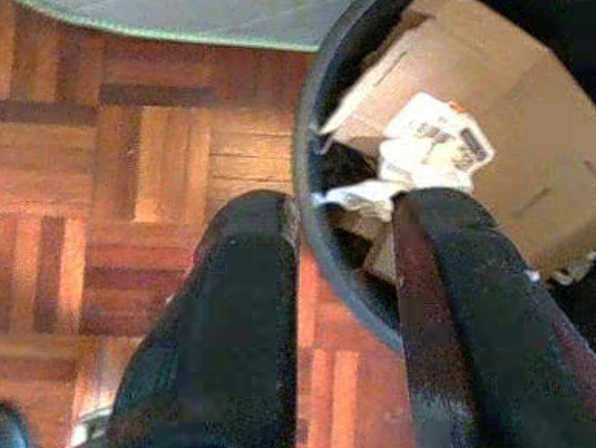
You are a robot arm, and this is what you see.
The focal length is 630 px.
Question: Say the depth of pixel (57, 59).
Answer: Estimated at 675 millimetres.

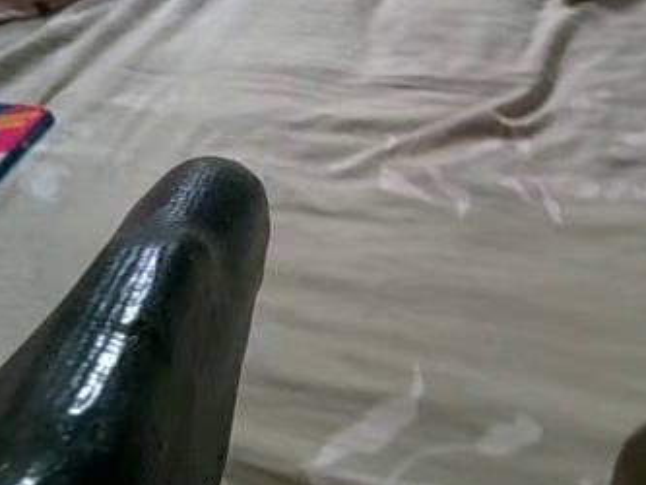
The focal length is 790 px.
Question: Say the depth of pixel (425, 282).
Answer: Estimated at 451 millimetres.

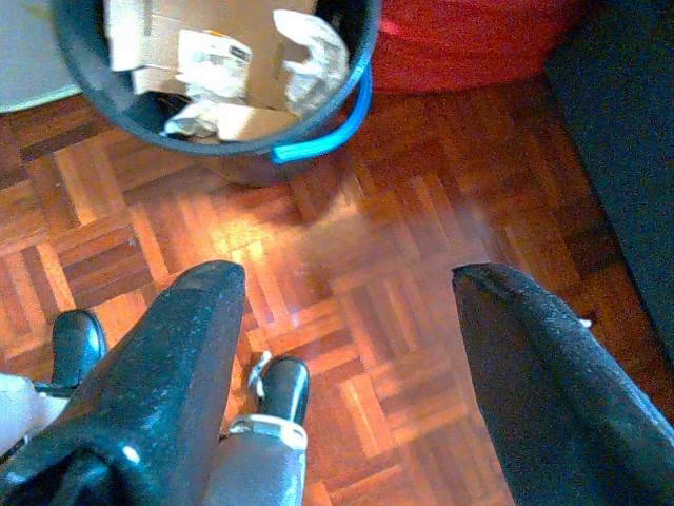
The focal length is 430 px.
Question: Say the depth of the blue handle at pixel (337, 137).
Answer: Estimated at 440 millimetres.

